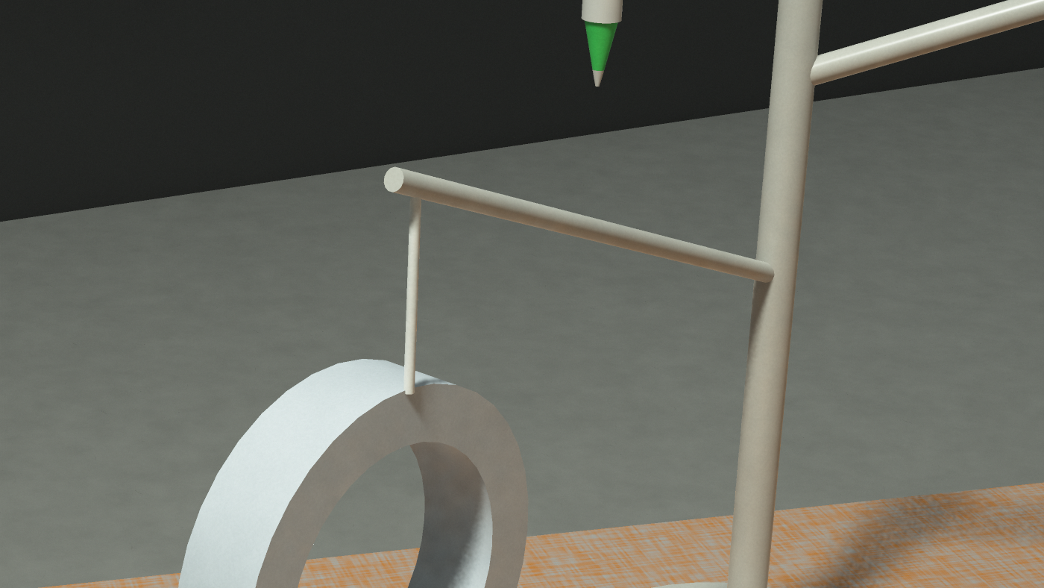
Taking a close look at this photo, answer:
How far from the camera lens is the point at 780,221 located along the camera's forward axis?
656 mm

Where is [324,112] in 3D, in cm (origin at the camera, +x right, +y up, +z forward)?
(-36.2, 33.2, 403.4)

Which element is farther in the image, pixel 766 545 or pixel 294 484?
pixel 766 545

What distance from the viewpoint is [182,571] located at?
1.739 feet

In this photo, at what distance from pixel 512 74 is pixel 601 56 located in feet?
11.459

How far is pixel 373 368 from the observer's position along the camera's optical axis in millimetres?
556

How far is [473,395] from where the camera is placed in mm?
565

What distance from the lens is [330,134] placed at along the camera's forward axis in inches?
159.74

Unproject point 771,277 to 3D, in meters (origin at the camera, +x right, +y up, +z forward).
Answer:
(0.075, 0.005, 0.661)

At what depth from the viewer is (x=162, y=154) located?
385.6 cm

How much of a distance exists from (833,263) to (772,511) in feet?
10.047

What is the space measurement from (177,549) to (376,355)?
0.691 metres

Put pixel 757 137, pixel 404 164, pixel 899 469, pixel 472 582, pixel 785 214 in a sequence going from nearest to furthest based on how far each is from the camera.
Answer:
pixel 472 582 → pixel 785 214 → pixel 899 469 → pixel 404 164 → pixel 757 137

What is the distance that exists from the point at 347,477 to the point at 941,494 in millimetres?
406

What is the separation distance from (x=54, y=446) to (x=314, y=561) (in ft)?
6.894

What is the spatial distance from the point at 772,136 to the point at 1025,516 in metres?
0.280

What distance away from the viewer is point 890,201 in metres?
4.084

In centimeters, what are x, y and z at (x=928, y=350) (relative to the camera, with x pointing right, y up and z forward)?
(61.4, -8.5, 333.2)

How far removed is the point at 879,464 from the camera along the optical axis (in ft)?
9.532

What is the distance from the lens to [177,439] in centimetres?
286.7

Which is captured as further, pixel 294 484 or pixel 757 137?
pixel 757 137

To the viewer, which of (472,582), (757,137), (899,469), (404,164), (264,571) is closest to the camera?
(264,571)

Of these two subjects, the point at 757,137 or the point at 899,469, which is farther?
the point at 757,137
